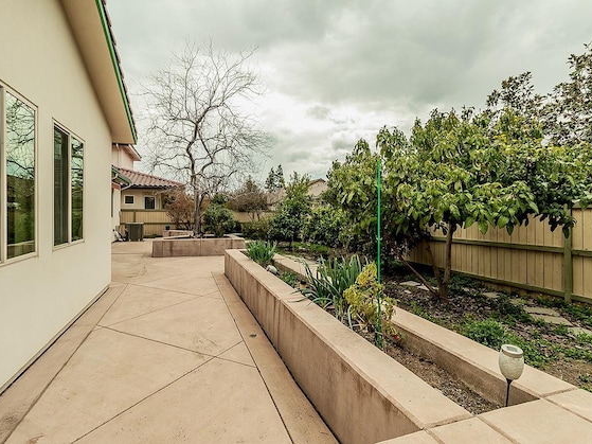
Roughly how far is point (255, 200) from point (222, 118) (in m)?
9.69

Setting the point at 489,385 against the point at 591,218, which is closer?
the point at 489,385

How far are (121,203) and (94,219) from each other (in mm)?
15201

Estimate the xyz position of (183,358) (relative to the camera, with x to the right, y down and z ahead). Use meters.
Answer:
(-1.22, 1.48, 3.36)

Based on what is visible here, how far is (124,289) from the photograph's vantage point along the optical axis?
626cm

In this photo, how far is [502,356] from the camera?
1743 mm

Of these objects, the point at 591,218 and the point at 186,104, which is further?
the point at 186,104

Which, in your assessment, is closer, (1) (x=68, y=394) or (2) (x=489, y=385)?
(2) (x=489, y=385)

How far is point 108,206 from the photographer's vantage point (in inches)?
251

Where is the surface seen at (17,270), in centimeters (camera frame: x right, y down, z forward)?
(-265, 46, 288)

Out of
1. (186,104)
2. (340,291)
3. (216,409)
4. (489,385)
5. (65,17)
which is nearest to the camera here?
(489,385)

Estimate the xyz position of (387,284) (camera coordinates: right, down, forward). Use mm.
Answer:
(1769, 1221, 6213)

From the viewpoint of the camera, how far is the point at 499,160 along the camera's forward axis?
3.89m

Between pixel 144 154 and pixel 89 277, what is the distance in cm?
685

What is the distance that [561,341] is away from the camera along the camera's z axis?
359cm

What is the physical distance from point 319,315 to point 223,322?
2.02 m

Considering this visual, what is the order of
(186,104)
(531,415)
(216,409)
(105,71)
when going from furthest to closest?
(186,104)
(105,71)
(216,409)
(531,415)

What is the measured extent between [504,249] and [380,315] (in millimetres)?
4094

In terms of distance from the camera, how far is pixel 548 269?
5061mm

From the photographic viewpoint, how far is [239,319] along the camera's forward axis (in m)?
4.65

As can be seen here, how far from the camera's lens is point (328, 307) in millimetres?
3480

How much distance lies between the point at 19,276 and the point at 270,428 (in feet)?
8.98

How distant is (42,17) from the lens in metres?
3.46
